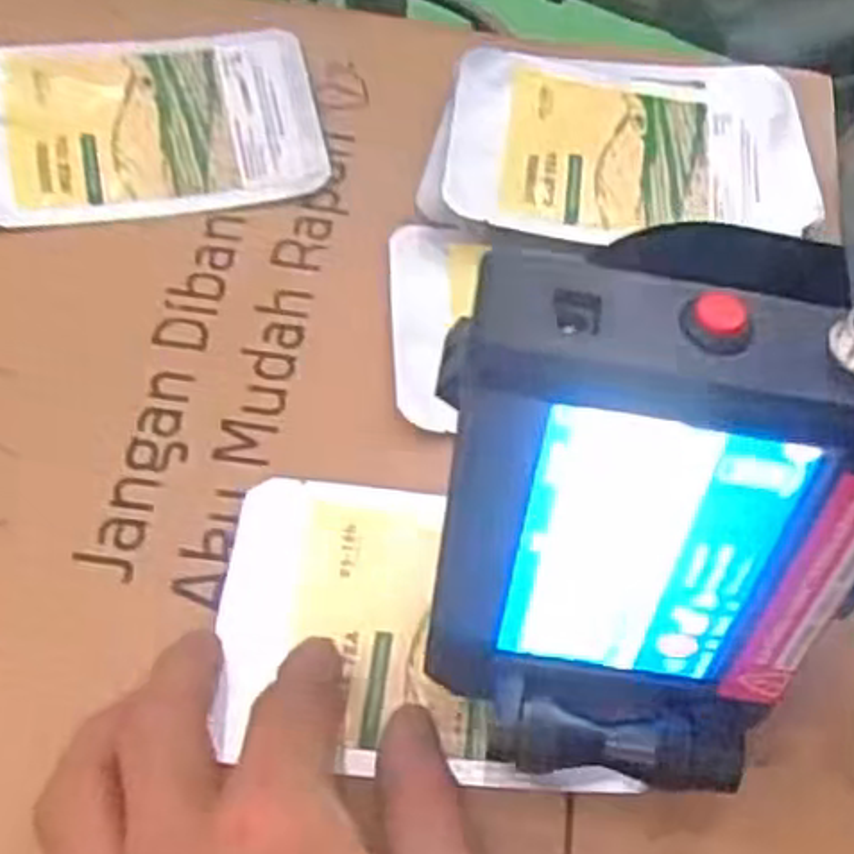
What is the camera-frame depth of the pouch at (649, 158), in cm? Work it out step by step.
Opposite edges: (428, 156), (820, 184)
True size across the line of sight ≈ 14.7 cm
Apparent size = sqrt((820 - 428)^2 + (184 - 156)^2) = 393 px
Focal length ≈ 1140 px
Distance from the camera = focal length * true size / apparent size = 1140 * 14.7 / 393 = 42.6 cm
